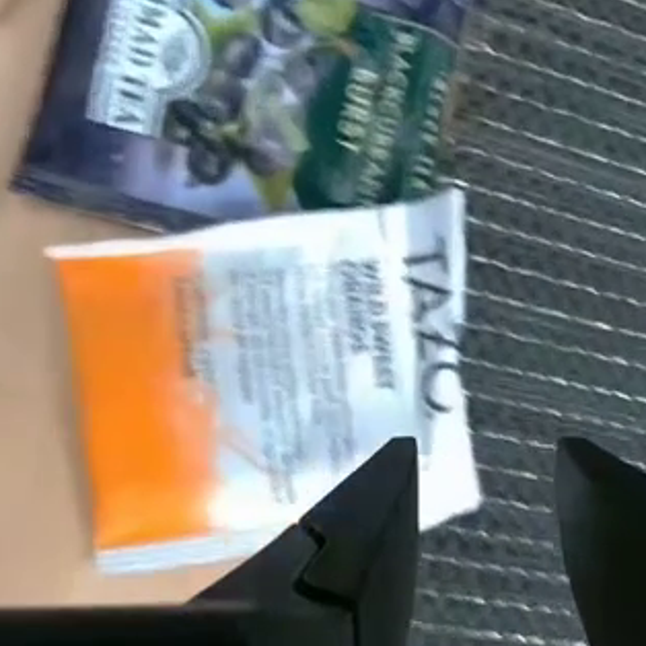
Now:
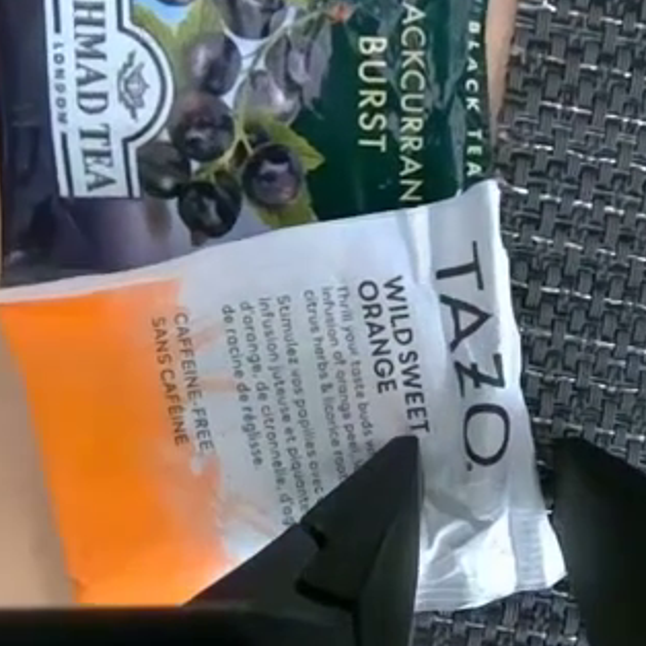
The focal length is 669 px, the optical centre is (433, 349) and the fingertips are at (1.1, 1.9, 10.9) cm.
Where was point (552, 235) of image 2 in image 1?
[483, 219]
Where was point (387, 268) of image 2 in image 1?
[367, 253]
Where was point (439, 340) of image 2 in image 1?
[406, 313]
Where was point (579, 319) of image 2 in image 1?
[498, 284]
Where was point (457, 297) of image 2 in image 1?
[424, 279]
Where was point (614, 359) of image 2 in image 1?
[523, 316]
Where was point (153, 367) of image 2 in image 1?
[172, 316]
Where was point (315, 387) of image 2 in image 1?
[300, 344]
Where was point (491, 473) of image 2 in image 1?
[445, 418]
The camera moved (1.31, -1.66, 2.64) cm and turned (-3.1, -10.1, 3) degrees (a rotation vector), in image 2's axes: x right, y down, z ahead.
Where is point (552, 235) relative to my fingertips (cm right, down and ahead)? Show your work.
Same point in image 1: (483, 219)
Lens distortion: small
Without the rotation = (483, 219) rotated by (3.1, 10.1, -3) degrees = (598, 171)
Parallax in y = 171 - 235 = -64 px
Pixels from centre = 171 - 349 = -178 px
Depth = (focal length * move down - pixels from centre * move ahead) / parallax = (669 * (-1.66) - (-178) * 2.64) / (-64) = (-1110.54 - (-469.92)) / (-64) = -640.62 / (-64) = 10.0 cm
Right of the camera = (x - centre x) * depth / focal length = (552 - 433) * 10.0 / 669 = 1.8 cm
Down from the camera = (y - centre y) * depth / focal length = (235 - 349) * 10.0 / 669 = -1.7 cm
Offset = (right, down, depth) - fingertips = (1.8, -1.7, 10.0) - (1.1, 1.9, 10.9) = (0.7, -3.6, -0.9) cm
Between the fingers? no
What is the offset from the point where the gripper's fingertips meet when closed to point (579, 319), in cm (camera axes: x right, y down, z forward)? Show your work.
Same point in image 1: (498, 284)
Lens distortion: small
Without the rotation = (498, 284) rotated by (3.1, 10.1, -3) degrees = (617, 238)
Parallax in y = 238 - 319 = -81 px
Pixels from centre = 238 - 349 = -111 px
Depth = (focal length * move down - pixels from centre * move ahead) / parallax = (669 * (-1.66) - (-111) * 2.64) / (-81) = (-1110.54 - (-293.04)) / (-81) = -817.5 / (-81) = 10.1 cm
Right of the camera = (x - centre x) * depth / focal length = (579 - 433) * 10.1 / 669 = 2.2 cm
Down from the camera = (y - centre y) * depth / focal length = (319 - 349) * 10.1 / 669 = -0.5 cm
Offset = (right, down, depth) - fingertips = (2.2, -0.5, 10.1) - (1.1, 1.9, 10.9) = (1.1, -2.4, -0.8) cm
Between the fingers? no
